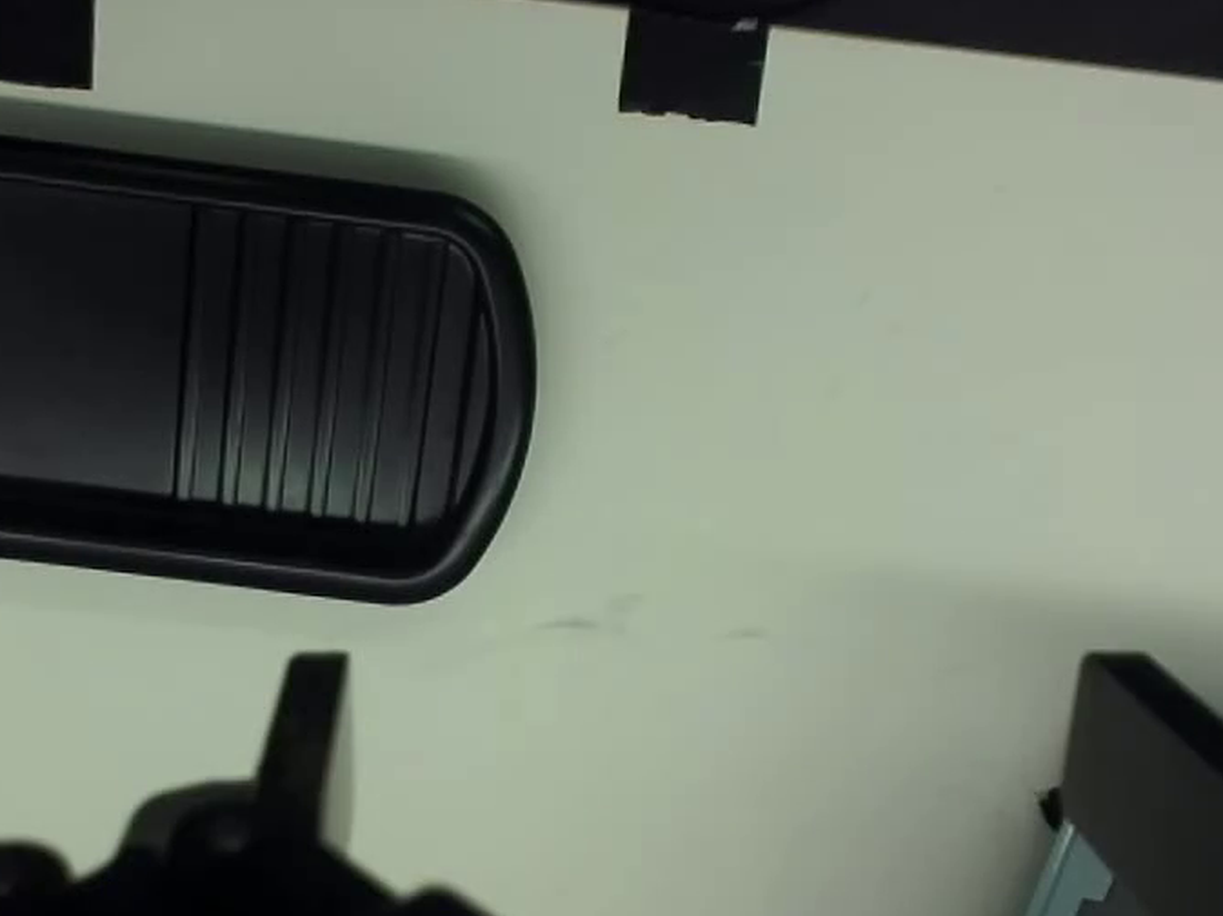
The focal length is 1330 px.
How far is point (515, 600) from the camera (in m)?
0.536
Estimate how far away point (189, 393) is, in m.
0.508
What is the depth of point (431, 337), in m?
0.499
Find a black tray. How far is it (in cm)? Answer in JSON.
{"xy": [184, 362], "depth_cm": 50.5}
